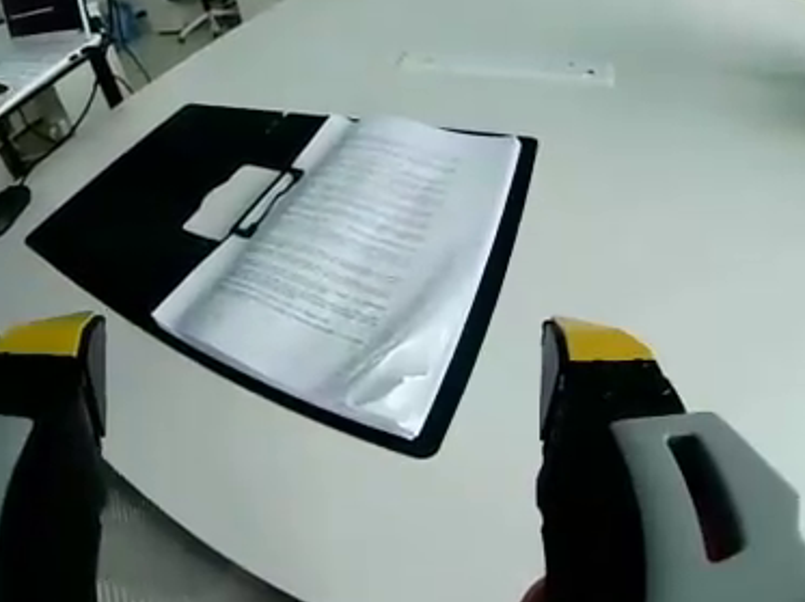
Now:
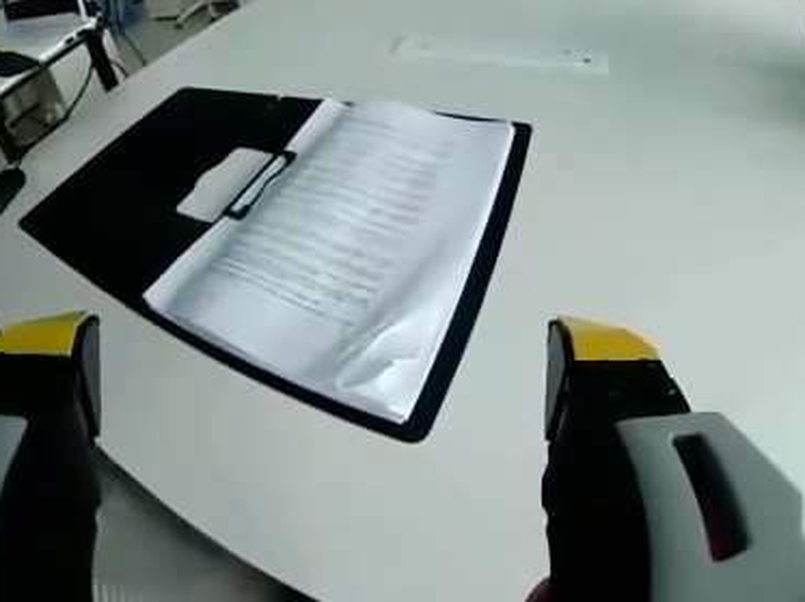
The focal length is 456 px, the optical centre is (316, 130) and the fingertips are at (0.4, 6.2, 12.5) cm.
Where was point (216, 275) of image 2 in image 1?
[225, 293]
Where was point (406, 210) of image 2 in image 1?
[413, 227]
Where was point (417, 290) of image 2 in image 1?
[425, 307]
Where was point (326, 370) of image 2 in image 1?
[336, 387]
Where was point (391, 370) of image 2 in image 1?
[402, 387]
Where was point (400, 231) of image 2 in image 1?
[408, 248]
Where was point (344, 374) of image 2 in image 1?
[354, 392]
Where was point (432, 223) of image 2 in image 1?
[440, 239]
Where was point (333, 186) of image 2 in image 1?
[340, 204]
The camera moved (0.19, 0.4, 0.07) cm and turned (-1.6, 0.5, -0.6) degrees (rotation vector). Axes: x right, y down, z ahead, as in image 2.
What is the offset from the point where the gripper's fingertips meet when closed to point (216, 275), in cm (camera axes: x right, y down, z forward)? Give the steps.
Same point in image 1: (225, 293)
Lens distortion: small
Without the rotation = (225, 293) rotated by (1.6, -0.5, 0.6) degrees = (220, 278)
Disparity in x = 220 - 216 = 4 px, too small to triangulate
Depth ~ 32.6 cm
Right of the camera ~ -7.5 cm
Down from the camera ~ 10.9 cm
Offset = (right, down, depth) - fingertips = (-7.5, 10.9, 32.6) - (0.4, 6.2, 12.5) = (-7.9, 4.7, 20.1) cm
Between the fingers? no
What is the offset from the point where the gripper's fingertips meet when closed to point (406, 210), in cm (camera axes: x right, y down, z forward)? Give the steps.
Same point in image 1: (413, 227)
Lens distortion: small
Without the rotation = (413, 227) rotated by (1.6, -0.5, 0.6) degrees = (407, 215)
Disparity in y = 215 - 210 = 5 px, too small to triangulate
Depth ~ 34.7 cm
Right of the camera ~ 7.0 cm
Down from the camera ~ 6.3 cm
Offset = (right, down, depth) - fingertips = (7.0, 6.3, 34.7) - (0.4, 6.2, 12.5) = (6.6, 0.1, 22.2) cm
Between the fingers? no
